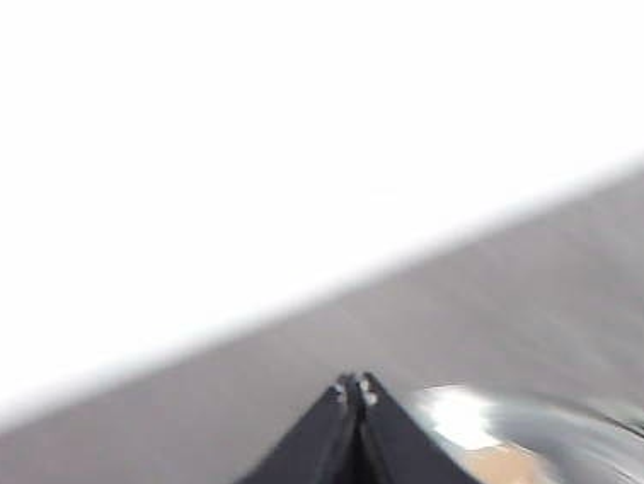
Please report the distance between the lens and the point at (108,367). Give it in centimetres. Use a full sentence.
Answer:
The distance between the lens and the point at (108,367) is 81.6 cm.
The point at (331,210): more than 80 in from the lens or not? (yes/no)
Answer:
no
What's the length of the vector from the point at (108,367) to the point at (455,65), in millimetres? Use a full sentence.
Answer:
A straight line from the point at (108,367) to the point at (455,65) would be 508 mm long.
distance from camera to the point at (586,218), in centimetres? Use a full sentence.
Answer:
The estimated depth of the point at (586,218) from the camera is 94.5 cm.
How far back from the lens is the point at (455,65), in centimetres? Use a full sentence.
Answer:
Relative to the camera, the point at (455,65) sits at a depth of 88.8 cm.
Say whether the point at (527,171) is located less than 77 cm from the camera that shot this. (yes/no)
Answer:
no
